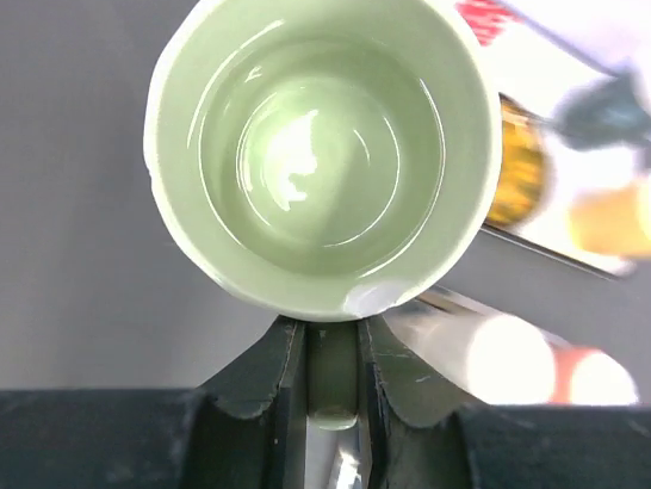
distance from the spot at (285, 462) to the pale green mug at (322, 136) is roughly 10.8 cm
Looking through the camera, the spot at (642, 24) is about 51.8 cm away.
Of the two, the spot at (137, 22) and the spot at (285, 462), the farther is the spot at (137, 22).
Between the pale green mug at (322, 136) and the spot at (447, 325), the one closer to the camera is the pale green mug at (322, 136).
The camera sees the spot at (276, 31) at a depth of 12.4 cm.
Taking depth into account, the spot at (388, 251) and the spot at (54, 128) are 30.8 cm apart.
